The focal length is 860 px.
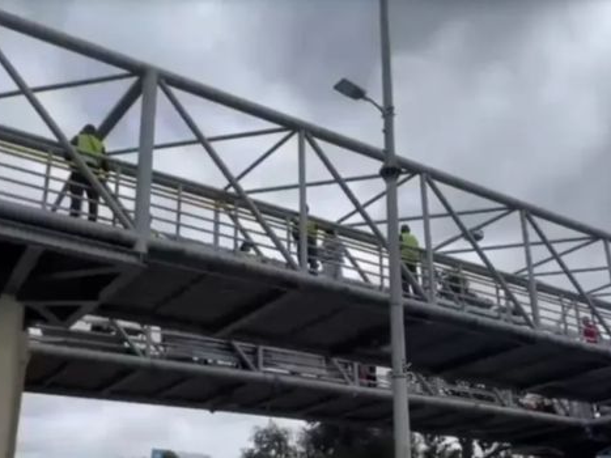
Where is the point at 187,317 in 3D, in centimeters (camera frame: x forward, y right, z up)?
(1656, -227, -170)

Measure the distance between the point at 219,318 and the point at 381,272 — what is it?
11.6 ft

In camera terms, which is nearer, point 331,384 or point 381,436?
point 331,384

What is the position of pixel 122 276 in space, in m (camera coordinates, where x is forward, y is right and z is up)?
(13.69, -2.92, -0.76)

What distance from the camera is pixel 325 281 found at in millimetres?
15473

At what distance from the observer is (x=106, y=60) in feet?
47.9

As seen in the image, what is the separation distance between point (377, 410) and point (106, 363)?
1035 cm

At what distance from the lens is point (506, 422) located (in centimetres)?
3026

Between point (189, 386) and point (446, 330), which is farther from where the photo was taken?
point (189, 386)

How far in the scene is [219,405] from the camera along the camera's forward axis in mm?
24914

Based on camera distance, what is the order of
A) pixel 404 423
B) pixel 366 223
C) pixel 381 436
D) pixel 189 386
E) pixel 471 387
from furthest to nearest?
pixel 381 436
pixel 471 387
pixel 189 386
pixel 366 223
pixel 404 423

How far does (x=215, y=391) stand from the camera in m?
24.0

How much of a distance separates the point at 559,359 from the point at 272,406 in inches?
352

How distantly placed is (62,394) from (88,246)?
11229 mm

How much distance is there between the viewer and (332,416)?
27541 millimetres

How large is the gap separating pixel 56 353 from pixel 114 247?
23.9 ft

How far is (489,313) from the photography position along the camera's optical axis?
19.5 metres

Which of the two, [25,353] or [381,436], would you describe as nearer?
[25,353]

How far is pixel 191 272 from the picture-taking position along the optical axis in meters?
14.6

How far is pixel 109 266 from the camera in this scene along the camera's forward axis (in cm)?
1333

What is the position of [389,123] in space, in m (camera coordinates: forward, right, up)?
(15.02, 1.46, 1.84)

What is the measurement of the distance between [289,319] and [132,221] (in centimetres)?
467

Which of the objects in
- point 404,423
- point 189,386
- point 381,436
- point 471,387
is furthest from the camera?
point 381,436
